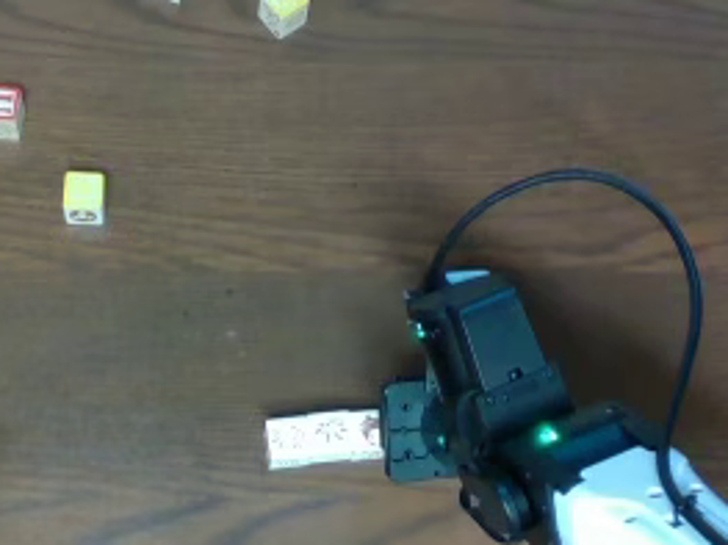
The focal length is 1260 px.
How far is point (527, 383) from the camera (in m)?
0.680
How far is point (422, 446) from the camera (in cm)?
80.6
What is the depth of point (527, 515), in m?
0.635
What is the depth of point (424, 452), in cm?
80.6
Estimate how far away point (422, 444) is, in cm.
80.6
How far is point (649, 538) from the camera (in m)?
0.557
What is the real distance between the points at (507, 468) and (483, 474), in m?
0.016
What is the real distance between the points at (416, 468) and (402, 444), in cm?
1.9
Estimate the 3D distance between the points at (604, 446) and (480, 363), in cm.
8.4
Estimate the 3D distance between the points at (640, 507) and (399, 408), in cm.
24.1
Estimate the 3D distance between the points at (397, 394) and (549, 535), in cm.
18.9
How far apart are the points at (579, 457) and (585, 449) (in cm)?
0.7
